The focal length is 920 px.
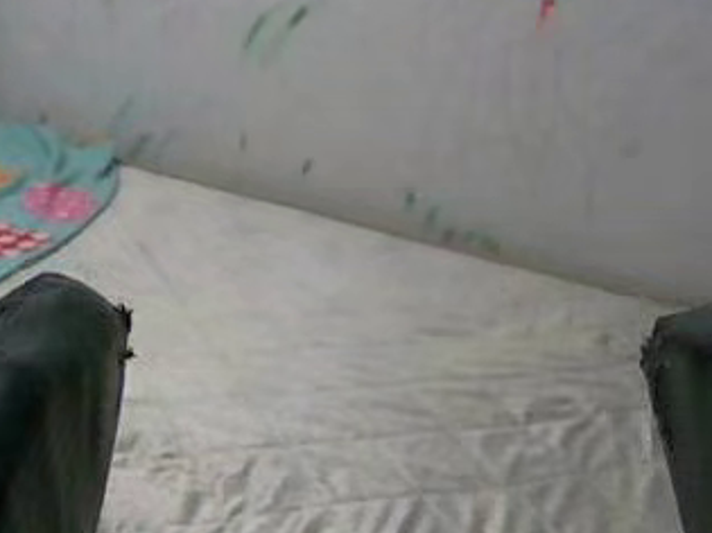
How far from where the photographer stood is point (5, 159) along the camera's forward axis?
150.2 centimetres

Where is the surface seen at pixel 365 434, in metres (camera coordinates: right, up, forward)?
(0.007, -0.170, 0.930)

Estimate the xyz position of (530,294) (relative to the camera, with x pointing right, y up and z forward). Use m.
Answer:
(0.250, -0.042, 1.355)

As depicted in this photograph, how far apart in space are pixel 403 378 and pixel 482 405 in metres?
0.094

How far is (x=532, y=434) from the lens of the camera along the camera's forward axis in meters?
0.985

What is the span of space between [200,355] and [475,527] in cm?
37.5

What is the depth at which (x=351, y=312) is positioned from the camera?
119.9 cm

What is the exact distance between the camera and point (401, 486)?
0.856 meters

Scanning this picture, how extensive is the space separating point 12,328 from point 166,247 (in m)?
1.261

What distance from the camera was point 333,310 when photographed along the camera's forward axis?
1198 millimetres

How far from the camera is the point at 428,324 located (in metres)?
1.207

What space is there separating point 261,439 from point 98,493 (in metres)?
0.813

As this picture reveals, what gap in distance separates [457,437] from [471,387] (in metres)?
0.116

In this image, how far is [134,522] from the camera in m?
0.744

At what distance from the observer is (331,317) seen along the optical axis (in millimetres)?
1181

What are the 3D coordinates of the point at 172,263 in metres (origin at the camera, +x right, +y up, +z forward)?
(-0.254, 0.004, 1.259)

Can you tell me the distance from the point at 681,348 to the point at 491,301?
1.227 meters

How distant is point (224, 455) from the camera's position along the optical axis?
0.855 m
